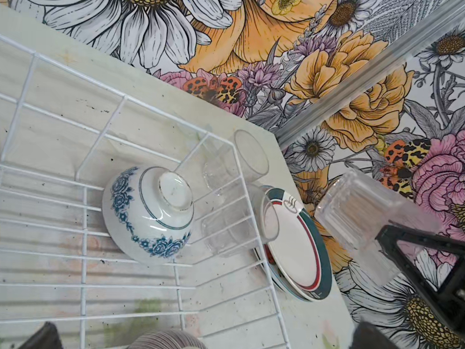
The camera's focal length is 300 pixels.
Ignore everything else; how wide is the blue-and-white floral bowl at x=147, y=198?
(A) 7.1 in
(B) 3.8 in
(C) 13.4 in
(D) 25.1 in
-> B
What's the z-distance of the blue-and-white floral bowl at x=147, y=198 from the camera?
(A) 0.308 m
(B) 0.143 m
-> A
